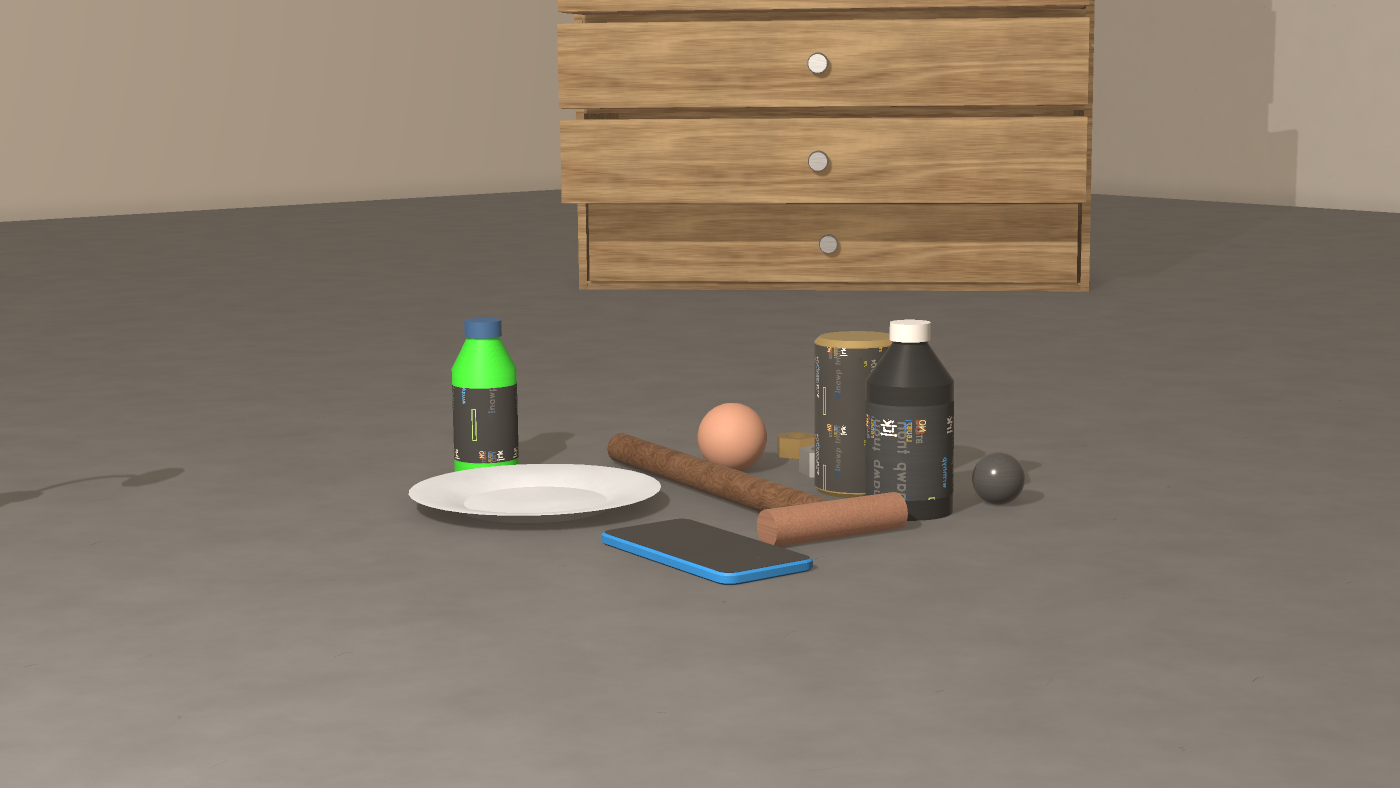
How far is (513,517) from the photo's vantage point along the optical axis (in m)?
1.54

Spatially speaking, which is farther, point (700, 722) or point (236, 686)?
point (236, 686)

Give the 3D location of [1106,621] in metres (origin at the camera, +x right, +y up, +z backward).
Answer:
(0.245, -0.137, -1.266)

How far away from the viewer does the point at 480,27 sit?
199.59 inches

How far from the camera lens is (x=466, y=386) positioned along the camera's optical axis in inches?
66.41

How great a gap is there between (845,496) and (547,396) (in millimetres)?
564

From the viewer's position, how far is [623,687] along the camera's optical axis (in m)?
1.15

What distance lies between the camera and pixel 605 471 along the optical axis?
1.67 m

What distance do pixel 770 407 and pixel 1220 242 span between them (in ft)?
6.12

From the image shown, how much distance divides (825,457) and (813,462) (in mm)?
74

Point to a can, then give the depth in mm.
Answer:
(843,408), 1606 mm

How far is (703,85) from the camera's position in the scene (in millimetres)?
2774

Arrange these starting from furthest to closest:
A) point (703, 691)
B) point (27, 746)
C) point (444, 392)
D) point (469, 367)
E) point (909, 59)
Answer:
point (909, 59)
point (444, 392)
point (469, 367)
point (703, 691)
point (27, 746)

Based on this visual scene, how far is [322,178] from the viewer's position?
15.950 ft

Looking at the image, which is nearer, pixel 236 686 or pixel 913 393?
pixel 236 686

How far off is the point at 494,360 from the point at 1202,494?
0.57m

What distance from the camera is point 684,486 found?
1.67m

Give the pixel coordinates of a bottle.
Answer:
[484,399]

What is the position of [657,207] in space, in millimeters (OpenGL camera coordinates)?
(-61, 267, -3012)
